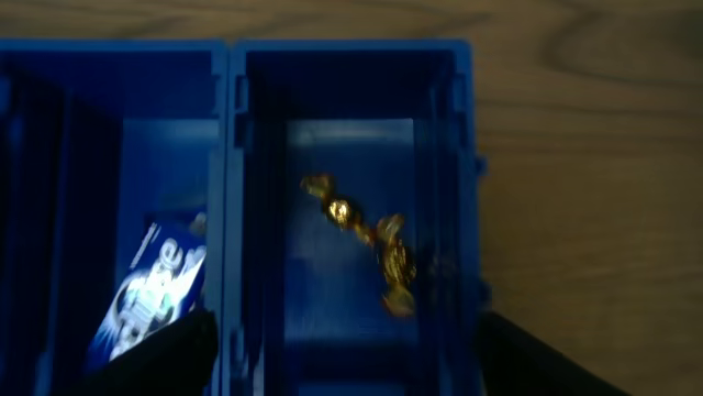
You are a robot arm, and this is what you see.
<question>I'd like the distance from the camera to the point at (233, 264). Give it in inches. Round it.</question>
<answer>It's 5 in away.</answer>
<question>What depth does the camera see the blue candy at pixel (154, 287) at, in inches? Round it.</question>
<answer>7 in, roughly.</answer>
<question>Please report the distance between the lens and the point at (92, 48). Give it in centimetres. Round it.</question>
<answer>15 cm or so.</answer>
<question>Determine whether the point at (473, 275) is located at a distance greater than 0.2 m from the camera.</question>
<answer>no</answer>
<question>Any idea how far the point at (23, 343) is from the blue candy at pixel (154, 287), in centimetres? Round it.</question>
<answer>It's about 5 cm.</answer>
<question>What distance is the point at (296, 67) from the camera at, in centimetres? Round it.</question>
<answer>Maybe 16 cm.</answer>
